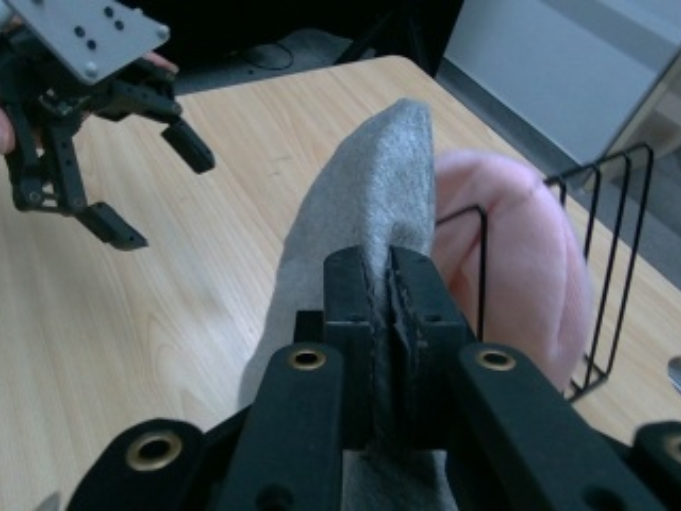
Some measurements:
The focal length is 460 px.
**Question:** Report the depth difference of the point at (37, 279) with respect to the point at (324, 241).
**Answer:** about 0.25 meters

**Question:** If I'm looking through this camera, how far away is the grey cloth?
**Answer:** about 0.12 meters

**Question:** What's the z-distance of the point at (426, 465) from the camera?
**Answer:** about 0.09 meters

